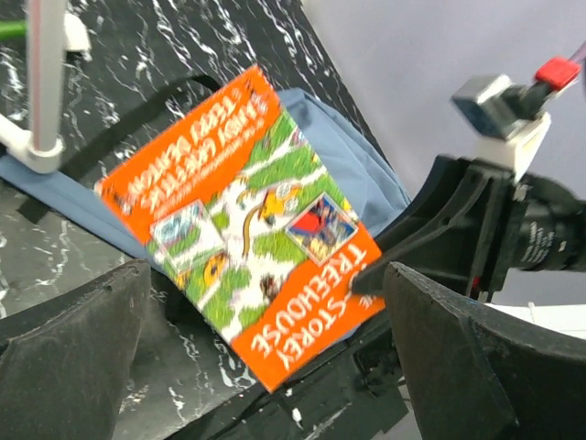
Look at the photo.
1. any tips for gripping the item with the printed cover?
Pinch it firmly by the spine or closed edge so the pages don't flop open.
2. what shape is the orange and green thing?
It's a flat rectangle, tilted at an angle in the view.
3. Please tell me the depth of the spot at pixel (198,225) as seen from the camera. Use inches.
10.6 inches
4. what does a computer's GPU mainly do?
parallel math, especially rendering graphics
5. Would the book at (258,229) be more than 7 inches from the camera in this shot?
Yes
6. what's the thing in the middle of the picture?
a children's book
